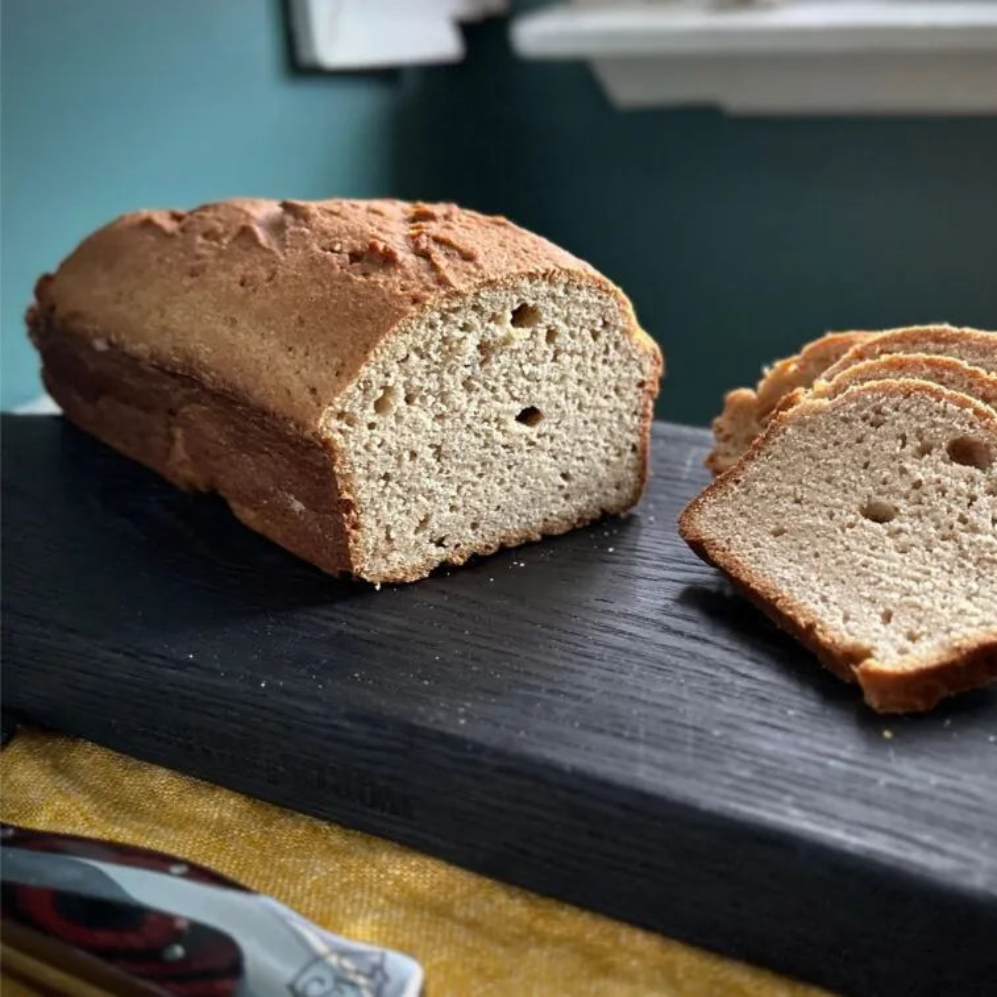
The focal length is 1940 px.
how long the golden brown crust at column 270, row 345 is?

Roughly 6.6 inches.

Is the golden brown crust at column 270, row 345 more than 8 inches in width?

no

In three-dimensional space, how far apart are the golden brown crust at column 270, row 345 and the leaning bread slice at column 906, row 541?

Somewhere around 7.1 inches.

